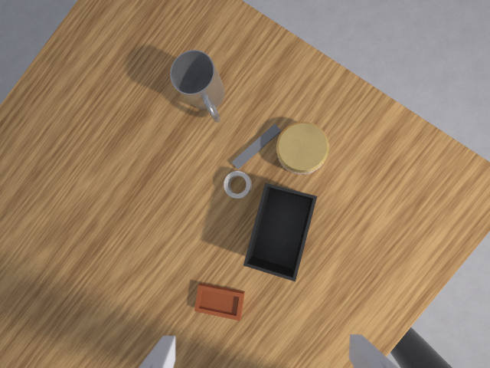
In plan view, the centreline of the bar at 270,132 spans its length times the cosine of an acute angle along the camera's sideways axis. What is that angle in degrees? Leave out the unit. 41
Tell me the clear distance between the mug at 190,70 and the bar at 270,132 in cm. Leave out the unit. 6.6
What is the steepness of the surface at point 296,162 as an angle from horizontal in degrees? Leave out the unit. 0
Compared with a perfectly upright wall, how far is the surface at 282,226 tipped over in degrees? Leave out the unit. 90
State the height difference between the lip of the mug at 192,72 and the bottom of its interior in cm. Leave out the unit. 8.6
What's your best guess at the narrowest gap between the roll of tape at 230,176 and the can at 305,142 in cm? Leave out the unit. 5.9
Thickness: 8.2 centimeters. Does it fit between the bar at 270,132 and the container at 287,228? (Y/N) N
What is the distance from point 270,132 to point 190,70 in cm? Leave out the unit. 17.6
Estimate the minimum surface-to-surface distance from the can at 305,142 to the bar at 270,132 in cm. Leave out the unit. 0.7
